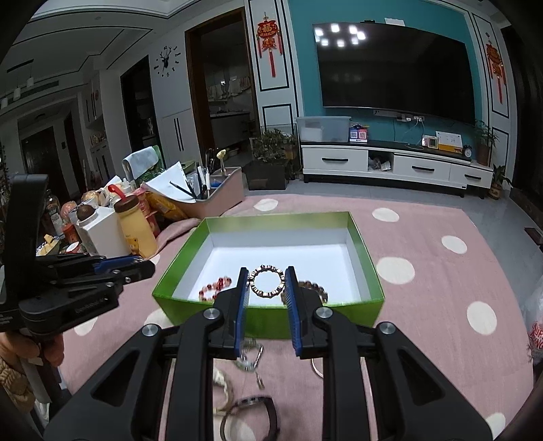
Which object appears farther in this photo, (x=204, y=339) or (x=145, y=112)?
(x=145, y=112)

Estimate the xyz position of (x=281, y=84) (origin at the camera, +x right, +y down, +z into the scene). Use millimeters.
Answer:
(131, -1380, 1810)

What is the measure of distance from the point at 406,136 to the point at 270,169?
1.41m

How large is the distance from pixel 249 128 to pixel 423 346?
13.542ft

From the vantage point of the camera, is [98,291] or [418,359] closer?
[418,359]

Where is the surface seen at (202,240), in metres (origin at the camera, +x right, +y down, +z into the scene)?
(-0.124, 0.037, 0.380)

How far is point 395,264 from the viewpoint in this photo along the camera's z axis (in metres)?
0.32

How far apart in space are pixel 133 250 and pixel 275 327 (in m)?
0.37

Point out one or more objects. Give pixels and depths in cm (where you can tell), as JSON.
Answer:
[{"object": "wall-mounted television", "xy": [397, 71], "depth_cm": 128.0}, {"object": "white low cabinet", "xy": [390, 166], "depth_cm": 160.4}, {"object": "beaded ring-shaped bracelet", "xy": [266, 282]}, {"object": "wall clock", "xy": [166, 61], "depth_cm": 202.3}, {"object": "red beaded bracelet", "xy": [214, 287]}, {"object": "dark watch", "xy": [253, 412]}]

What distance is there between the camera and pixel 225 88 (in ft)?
11.76

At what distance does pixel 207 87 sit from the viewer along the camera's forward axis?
3.44 m

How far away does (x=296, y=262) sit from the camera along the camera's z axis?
1.184ft

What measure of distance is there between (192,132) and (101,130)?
1.96 m

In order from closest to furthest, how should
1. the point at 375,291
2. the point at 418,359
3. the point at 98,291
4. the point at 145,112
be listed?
the point at 418,359, the point at 98,291, the point at 375,291, the point at 145,112

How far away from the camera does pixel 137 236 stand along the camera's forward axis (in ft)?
1.29

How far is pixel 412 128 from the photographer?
1.54 metres

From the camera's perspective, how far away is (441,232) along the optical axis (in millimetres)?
359

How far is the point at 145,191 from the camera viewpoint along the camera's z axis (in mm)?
465
